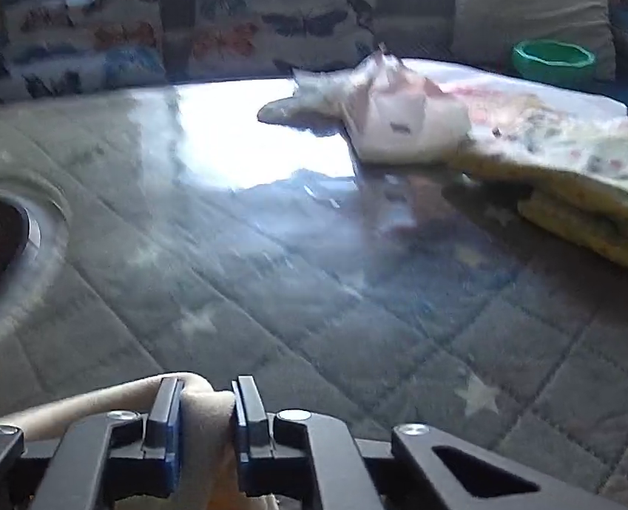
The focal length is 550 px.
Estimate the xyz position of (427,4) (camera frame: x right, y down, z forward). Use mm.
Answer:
(426, -862, 1752)

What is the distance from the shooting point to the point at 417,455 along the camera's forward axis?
3.48 inches

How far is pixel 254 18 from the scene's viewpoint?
1.667m

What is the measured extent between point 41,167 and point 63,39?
1.491 meters

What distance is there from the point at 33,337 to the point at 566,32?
1.869 m

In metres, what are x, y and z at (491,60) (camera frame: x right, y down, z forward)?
(0.612, -0.634, 1.684)

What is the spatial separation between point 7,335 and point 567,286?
1.047 ft

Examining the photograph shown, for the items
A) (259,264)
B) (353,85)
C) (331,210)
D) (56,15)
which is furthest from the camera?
(56,15)

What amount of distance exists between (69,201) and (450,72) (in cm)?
44.9

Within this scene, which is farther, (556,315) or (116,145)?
(116,145)

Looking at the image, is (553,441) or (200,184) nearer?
(553,441)

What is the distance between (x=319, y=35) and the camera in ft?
5.522

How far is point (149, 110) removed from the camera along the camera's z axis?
0.530 metres

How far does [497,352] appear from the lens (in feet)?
0.847

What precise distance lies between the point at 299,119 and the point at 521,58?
4.039 ft

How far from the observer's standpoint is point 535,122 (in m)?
0.443

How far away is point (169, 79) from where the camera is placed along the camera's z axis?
1.689 m

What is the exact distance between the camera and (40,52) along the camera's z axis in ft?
5.325

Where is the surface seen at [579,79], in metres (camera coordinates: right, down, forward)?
(0.788, -0.492, 1.400)

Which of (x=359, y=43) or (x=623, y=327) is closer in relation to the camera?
(x=623, y=327)

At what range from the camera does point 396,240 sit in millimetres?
335

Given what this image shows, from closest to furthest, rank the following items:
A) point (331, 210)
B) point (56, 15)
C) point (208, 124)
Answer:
point (331, 210) < point (208, 124) < point (56, 15)

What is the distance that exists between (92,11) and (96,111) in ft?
4.534
